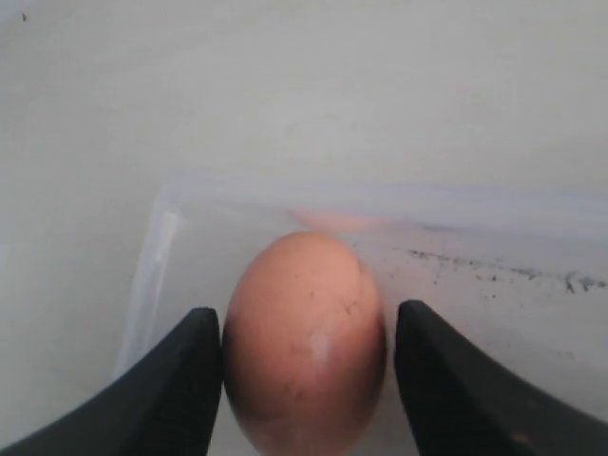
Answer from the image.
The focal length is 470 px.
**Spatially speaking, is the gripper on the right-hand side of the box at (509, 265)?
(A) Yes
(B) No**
(B) No

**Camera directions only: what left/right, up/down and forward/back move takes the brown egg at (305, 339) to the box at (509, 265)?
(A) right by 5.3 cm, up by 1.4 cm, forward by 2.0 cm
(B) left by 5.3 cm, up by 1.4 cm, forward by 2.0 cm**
(A) right by 5.3 cm, up by 1.4 cm, forward by 2.0 cm

